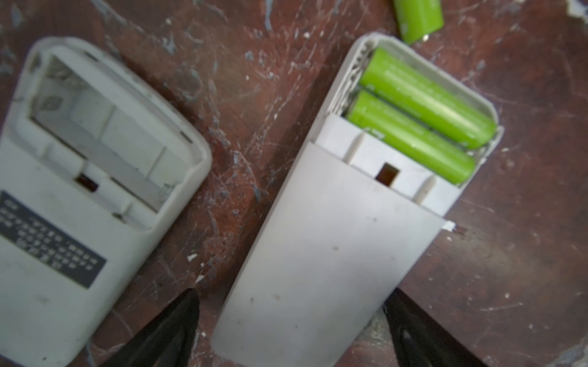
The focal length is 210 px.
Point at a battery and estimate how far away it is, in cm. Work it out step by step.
Location: (390, 79)
Edge pixels: (368, 64), (488, 141)
Size in the image = √((488 - 368)² + (141 - 64)²) = 143 px
Actual size ≈ 4.3 cm
Distance from the camera = focal length · actual size / size in the image = 210 · 4.3 / 143 = 6.3 cm
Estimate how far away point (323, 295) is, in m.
0.074
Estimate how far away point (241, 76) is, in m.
0.071
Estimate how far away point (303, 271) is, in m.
0.072
